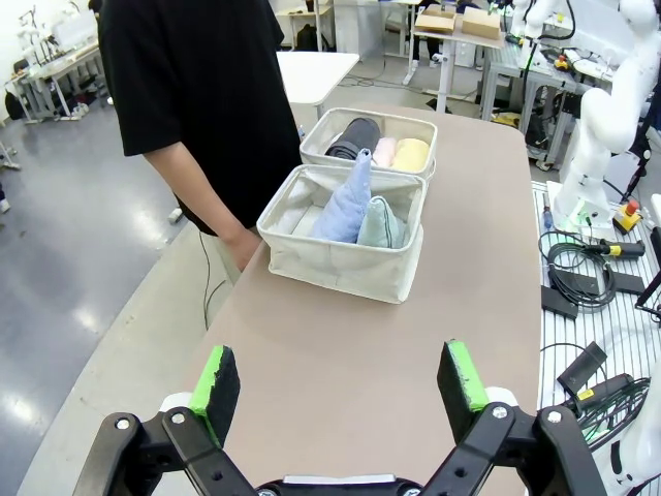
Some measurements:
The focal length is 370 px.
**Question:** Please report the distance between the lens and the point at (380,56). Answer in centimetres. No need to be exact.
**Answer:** 389 centimetres

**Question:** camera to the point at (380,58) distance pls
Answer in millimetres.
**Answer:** 3844 millimetres

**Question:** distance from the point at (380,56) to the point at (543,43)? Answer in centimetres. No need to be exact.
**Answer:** 213 centimetres

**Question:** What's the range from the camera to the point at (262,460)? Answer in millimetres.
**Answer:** 499 millimetres

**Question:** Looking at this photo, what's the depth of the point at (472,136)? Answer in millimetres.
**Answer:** 1056 millimetres

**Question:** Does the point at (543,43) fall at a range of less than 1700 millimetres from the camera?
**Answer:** no

